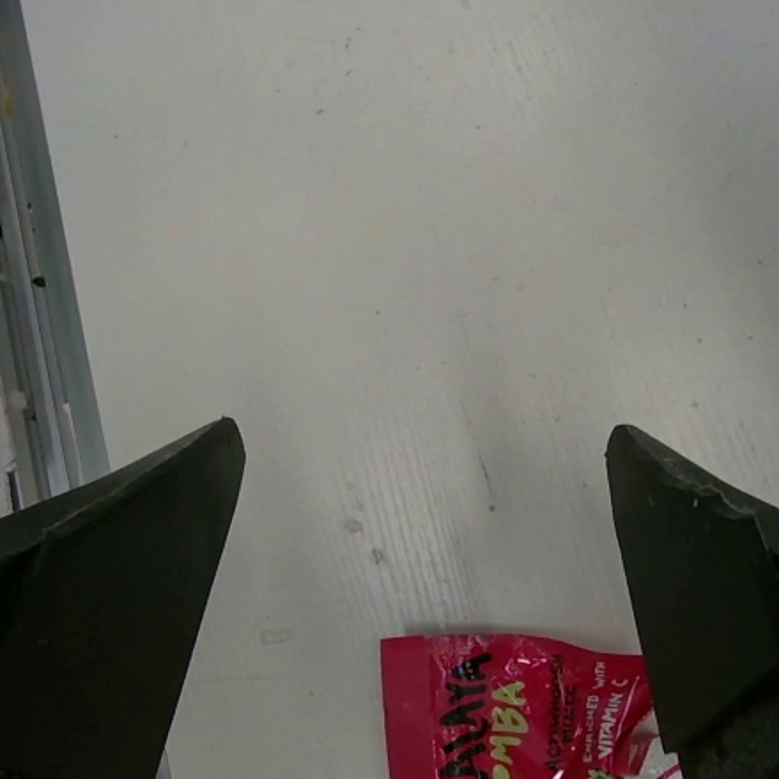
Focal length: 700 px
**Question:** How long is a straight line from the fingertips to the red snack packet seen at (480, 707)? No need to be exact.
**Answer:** 14 cm.

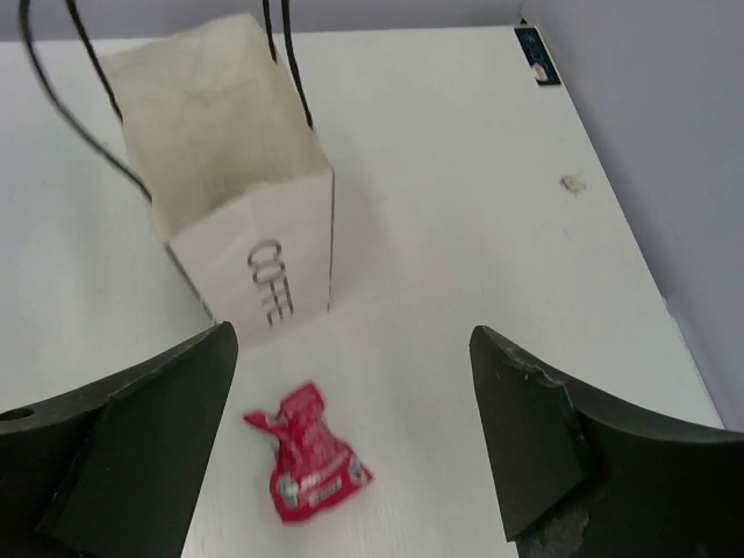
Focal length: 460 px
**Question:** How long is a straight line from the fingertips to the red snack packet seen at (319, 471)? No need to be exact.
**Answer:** 26 cm.

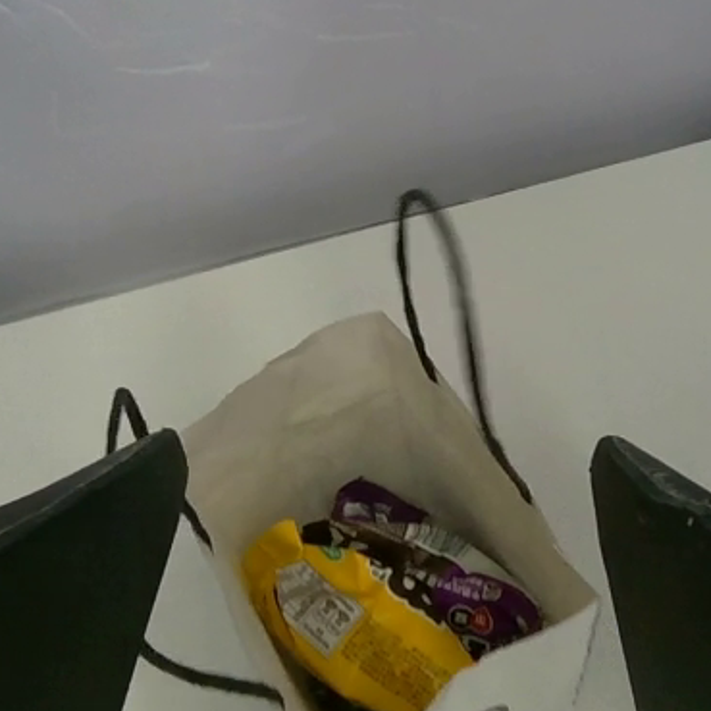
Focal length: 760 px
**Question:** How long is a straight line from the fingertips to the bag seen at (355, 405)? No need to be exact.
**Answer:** 16 cm.

